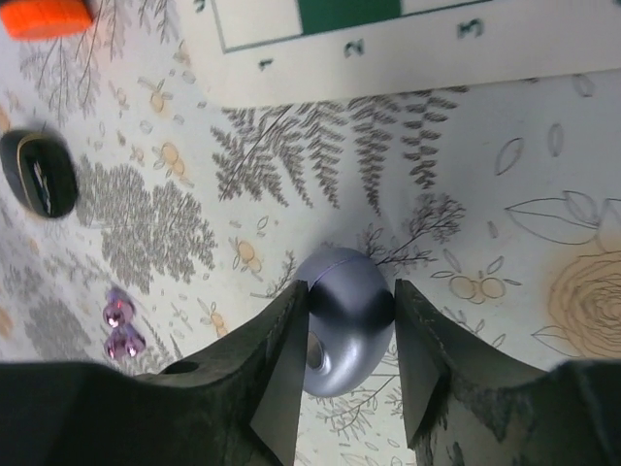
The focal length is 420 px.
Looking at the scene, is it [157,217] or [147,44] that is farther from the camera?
[157,217]

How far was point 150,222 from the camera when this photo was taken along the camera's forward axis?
245 millimetres

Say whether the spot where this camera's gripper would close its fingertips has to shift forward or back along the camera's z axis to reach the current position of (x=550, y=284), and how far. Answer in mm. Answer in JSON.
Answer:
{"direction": "back", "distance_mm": 22}

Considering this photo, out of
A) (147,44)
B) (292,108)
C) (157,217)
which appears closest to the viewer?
(292,108)

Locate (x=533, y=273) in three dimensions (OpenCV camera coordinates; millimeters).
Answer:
(72, 13, 128)

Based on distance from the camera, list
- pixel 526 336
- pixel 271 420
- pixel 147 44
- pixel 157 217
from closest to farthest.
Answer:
pixel 271 420 < pixel 526 336 < pixel 147 44 < pixel 157 217

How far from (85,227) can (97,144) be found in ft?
0.243

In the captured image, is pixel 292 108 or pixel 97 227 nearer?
pixel 292 108

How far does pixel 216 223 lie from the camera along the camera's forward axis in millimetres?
211

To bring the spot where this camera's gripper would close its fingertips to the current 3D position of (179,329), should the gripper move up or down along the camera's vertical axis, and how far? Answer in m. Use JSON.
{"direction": "down", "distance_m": 0.042}

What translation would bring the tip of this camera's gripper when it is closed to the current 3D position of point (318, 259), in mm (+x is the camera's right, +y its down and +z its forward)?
(-11, -10, 12)

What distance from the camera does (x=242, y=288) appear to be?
0.221 meters

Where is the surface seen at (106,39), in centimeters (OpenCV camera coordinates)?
(-9.4, -9.0, 20.5)

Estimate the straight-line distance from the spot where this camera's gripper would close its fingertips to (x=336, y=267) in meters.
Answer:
0.010

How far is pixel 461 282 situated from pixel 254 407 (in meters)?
0.098

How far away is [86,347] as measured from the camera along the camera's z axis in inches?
15.17

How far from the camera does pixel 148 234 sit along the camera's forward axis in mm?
251

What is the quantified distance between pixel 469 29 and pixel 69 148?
0.789 feet

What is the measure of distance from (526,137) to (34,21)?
0.197 m

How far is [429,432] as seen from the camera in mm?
73

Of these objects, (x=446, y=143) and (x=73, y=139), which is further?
(x=73, y=139)

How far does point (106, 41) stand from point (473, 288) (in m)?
0.197

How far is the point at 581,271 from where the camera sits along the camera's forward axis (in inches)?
4.68

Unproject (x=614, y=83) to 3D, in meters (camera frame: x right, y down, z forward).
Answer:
(0.076, -0.037, 0.097)

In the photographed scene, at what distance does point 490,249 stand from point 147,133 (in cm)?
16.9

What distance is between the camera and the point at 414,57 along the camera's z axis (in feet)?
0.406

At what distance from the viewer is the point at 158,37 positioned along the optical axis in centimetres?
18.4
